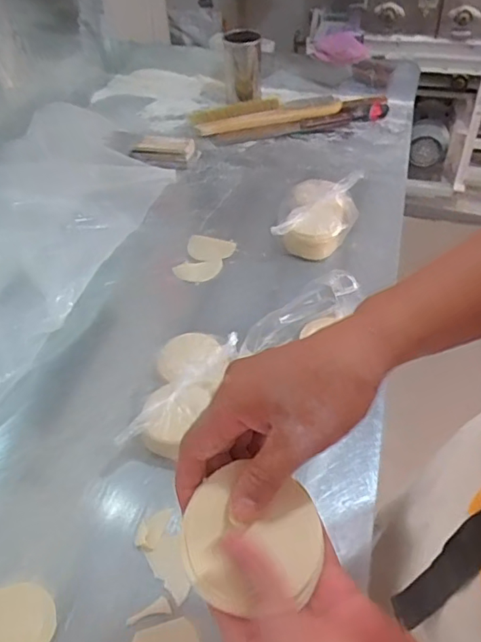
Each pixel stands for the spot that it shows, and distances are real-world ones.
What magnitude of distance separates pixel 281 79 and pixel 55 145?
28.17 inches

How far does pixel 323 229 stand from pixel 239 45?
65.2cm

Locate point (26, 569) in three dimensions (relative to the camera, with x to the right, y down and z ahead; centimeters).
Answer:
(-23.6, 27.4, 58.7)

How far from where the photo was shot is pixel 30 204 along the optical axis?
859 mm

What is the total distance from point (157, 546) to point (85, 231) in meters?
0.535

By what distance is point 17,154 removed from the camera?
1016mm

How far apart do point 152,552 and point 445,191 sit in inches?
96.59

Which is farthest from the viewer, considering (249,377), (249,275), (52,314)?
(249,275)

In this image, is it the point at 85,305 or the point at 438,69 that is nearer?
the point at 85,305

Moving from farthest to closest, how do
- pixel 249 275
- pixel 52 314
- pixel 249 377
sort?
pixel 249 275, pixel 52 314, pixel 249 377

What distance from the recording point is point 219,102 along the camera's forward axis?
1467 millimetres

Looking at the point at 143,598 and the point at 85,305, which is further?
the point at 85,305

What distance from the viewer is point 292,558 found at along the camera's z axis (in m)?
0.329

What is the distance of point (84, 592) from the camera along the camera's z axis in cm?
55.9

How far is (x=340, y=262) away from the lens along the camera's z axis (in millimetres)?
949

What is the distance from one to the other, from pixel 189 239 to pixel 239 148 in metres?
0.374

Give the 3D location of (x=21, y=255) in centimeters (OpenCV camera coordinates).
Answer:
(-36.0, -10.8, 86.1)

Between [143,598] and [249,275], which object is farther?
[249,275]

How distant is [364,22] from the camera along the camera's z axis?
207.7cm

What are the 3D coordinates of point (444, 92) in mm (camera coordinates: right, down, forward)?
(907, -1017, 2328)

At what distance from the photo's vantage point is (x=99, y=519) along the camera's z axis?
0.613 m

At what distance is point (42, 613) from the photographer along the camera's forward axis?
1.772 ft

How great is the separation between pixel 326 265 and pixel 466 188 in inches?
76.72
